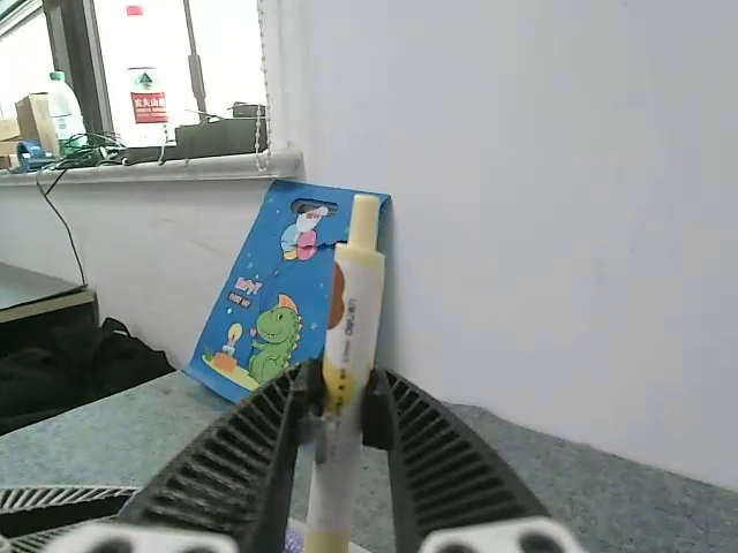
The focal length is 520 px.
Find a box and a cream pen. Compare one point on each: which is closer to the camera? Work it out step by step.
Box: at (35, 120), depth ≈ 132.4 cm
Cream pen: at (360, 264), depth ≈ 12.5 cm
Depths: 12.5 < 132.4
Closer to the camera: cream pen
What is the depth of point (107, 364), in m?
0.95
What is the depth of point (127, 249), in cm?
104.9
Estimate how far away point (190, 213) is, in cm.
85.9
